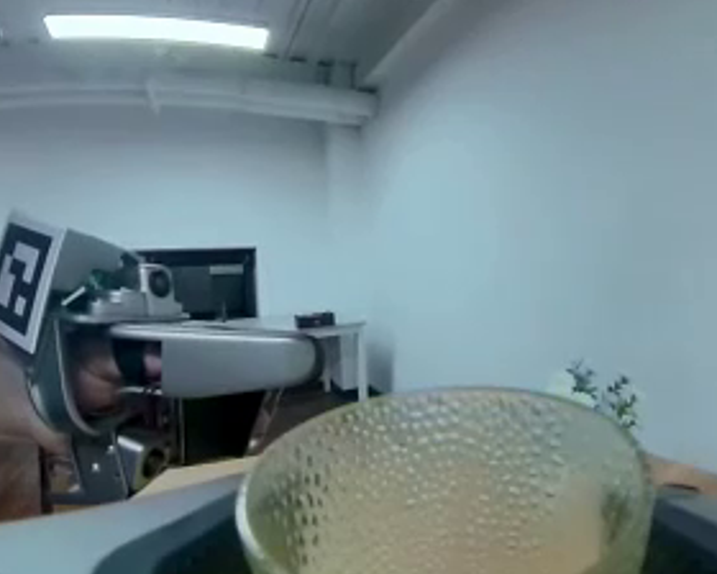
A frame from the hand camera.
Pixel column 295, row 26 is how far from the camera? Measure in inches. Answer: roughly 84.3 in
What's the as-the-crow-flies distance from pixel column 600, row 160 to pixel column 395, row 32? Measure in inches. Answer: roughly 56.4 in
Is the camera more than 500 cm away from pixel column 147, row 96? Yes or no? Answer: no
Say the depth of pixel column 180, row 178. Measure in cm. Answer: roughly 255.5 cm
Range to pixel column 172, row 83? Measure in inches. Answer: roughly 77.9 in
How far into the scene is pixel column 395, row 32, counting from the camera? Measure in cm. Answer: roughly 181.2 cm
